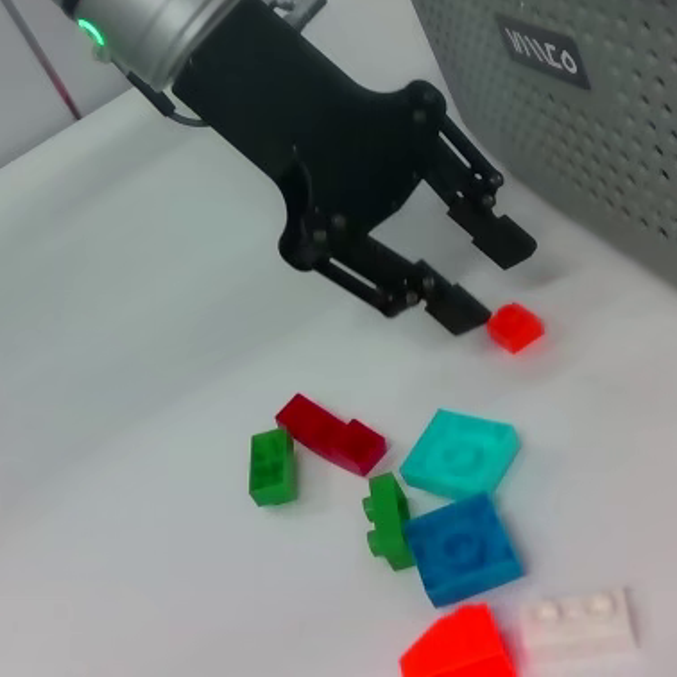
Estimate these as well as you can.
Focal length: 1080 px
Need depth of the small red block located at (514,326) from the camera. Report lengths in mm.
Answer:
The small red block located at (514,326) has a depth from the camera of 439mm.
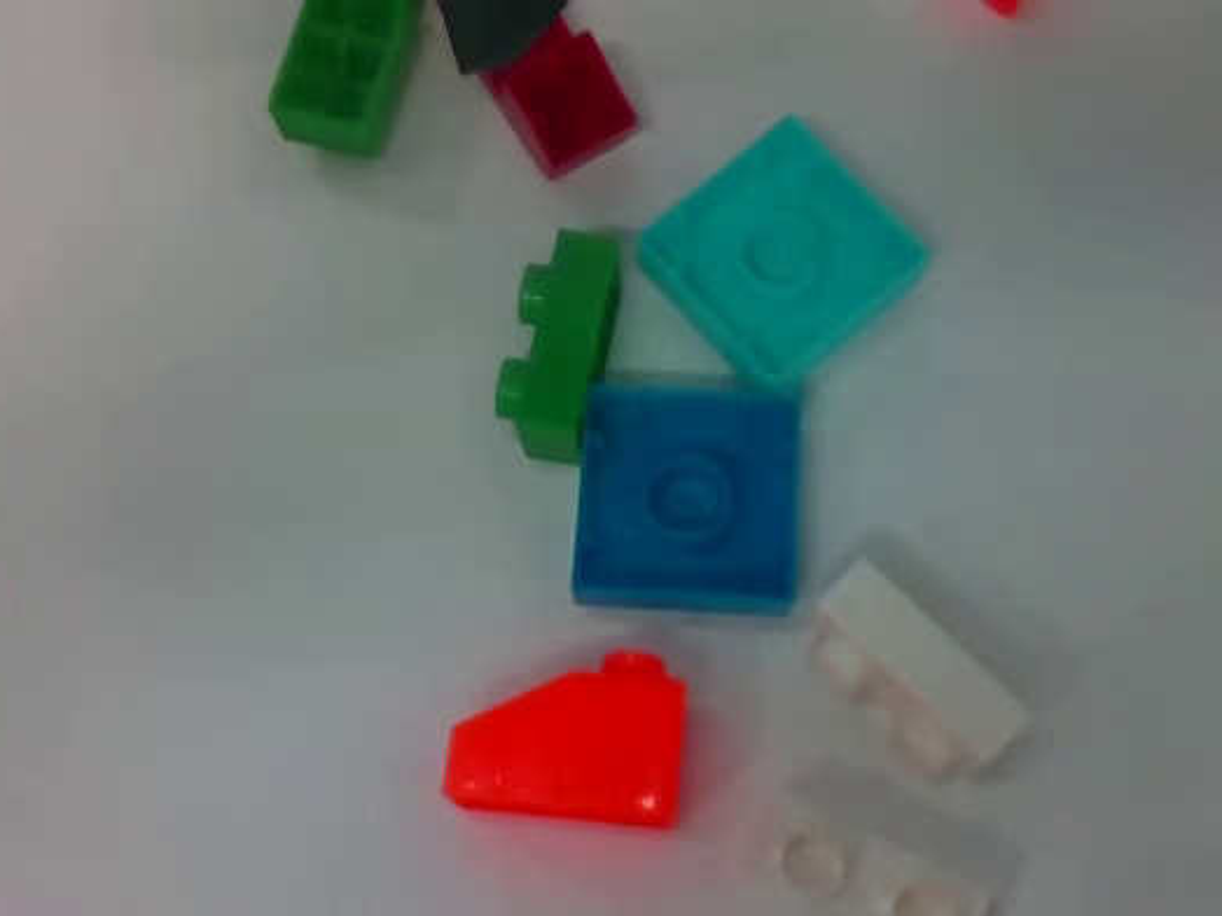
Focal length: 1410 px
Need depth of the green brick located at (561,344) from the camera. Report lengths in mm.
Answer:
The green brick located at (561,344) has a depth from the camera of 209mm.
